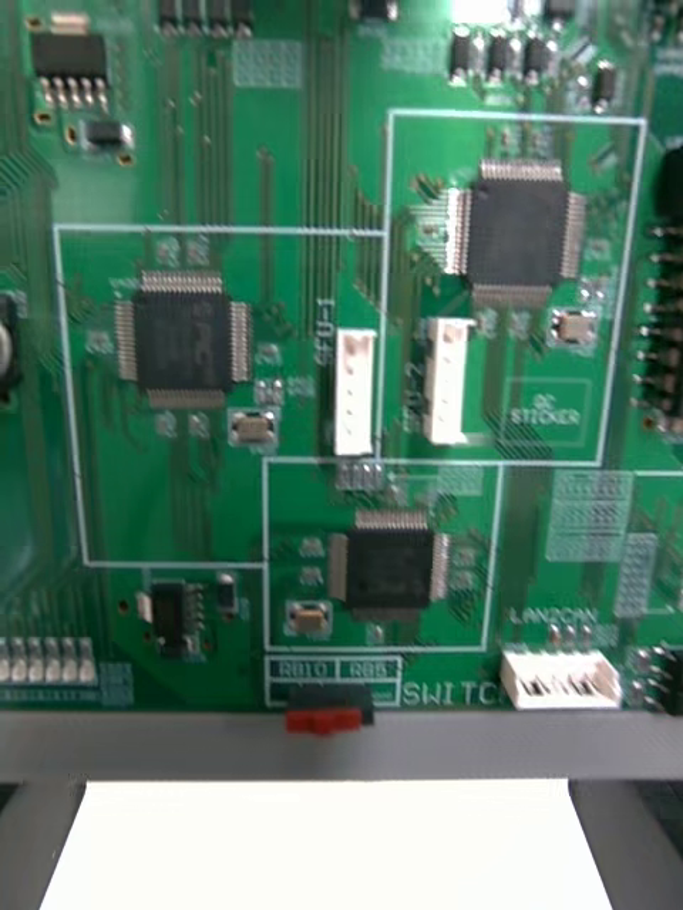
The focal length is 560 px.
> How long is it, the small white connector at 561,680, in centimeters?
Somewhere around 1.3cm.
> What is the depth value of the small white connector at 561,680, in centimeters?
Depth: 6.5cm.
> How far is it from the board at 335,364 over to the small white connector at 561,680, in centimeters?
4.5cm
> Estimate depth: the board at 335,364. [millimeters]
Roughly 58mm from the viewpoint.
